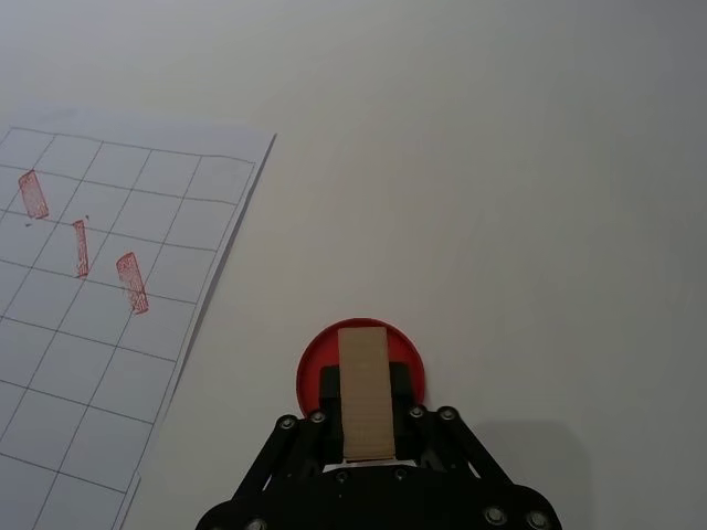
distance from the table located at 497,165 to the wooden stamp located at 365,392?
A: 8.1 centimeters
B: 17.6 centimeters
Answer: B
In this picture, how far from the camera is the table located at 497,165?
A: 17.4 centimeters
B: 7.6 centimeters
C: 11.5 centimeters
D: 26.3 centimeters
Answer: D
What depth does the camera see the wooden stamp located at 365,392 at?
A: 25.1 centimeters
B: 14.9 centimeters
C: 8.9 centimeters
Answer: B
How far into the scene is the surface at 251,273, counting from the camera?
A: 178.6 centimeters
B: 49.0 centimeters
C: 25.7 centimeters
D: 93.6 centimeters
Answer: C
